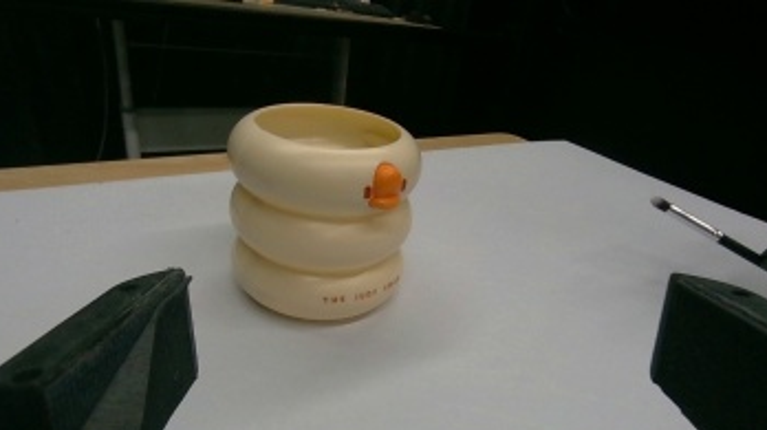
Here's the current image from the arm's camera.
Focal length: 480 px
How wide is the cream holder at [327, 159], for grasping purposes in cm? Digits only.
9.5

